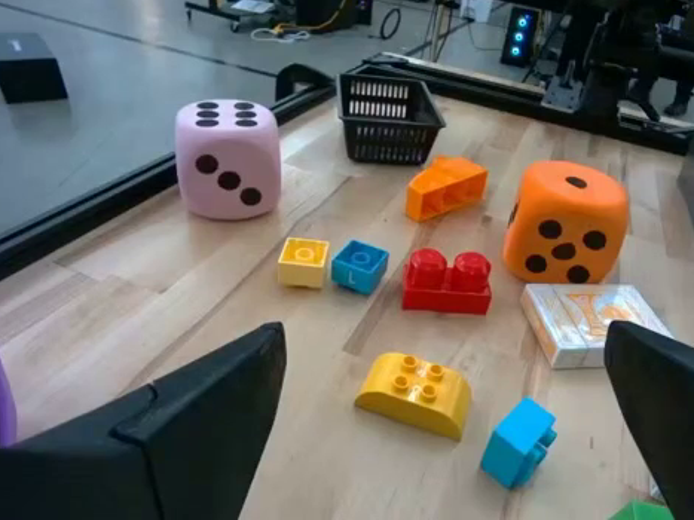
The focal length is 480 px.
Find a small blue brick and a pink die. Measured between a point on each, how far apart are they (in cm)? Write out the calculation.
Small blue brick: at (523, 436), depth: about 23.9 cm
Pink die: at (226, 128), depth: about 37.1 cm
Difference in the image plane: about 27.3 cm
Depth difference = 37.1 - 23.9 = 13.2 cm
Total distance = sqrt(difference in the image plane^2 + depth difference^2) = sqrt(27.3^2 + 13.2^2) = 30.3 cm
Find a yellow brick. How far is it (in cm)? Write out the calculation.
Location: (302, 262)
Edge pixels: (280, 260), (324, 265)
Size in pixels = sqrt((324 - 280)^2 + (265 - 260)^2) = 44 px
Physical size: about 3.3 cm
Depth = focal length * physical size / size in pixels = 480 * 3.3 / 44 = 36.0 cm
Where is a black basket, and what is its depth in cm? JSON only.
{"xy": [375, 132], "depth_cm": 50.4}
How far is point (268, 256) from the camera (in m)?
0.379
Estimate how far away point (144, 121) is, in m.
2.548
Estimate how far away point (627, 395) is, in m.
0.098
